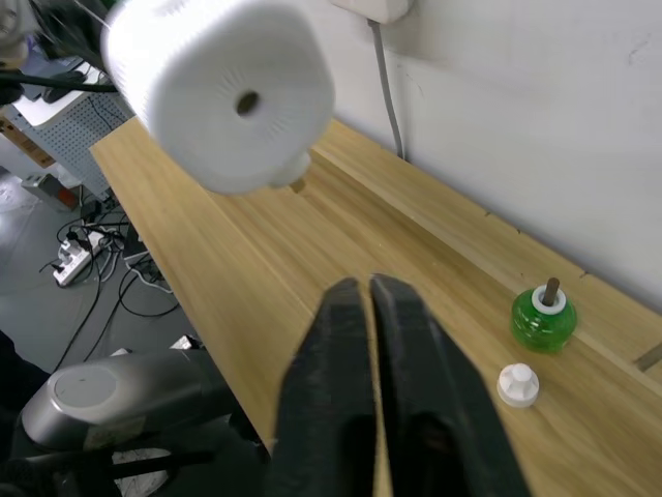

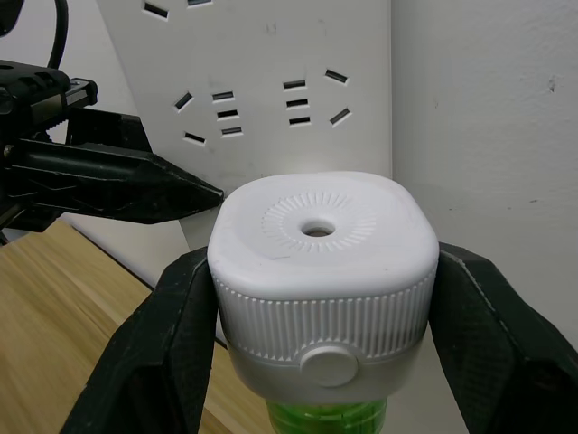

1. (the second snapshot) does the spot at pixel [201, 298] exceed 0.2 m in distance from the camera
Nope.
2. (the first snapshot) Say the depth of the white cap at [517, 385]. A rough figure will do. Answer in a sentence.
The z-distance from the camera to the white cap at [517, 385] is 0.27 m.
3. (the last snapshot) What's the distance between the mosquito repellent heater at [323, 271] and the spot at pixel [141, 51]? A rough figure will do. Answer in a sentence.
A string stretched from the mosquito repellent heater at [323, 271] to the spot at pixel [141, 51] would measure 0.09 m.
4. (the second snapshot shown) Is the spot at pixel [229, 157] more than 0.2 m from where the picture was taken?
Nope.
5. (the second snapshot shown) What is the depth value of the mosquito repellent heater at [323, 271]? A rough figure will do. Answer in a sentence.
Judging by eye, the mosquito repellent heater at [323, 271] is 0.07 m from the camera.
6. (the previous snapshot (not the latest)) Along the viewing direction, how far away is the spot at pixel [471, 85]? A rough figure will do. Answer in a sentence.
The spot at pixel [471, 85] lies at roughly 0.31 m from the camera.
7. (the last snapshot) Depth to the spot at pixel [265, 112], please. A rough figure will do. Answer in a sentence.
The spot at pixel [265, 112] lies at roughly 0.12 m from the camera.
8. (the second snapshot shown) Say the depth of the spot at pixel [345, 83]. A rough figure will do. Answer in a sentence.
In camera coordinates, the spot at pixel [345, 83] has a depth of 0.11 m.
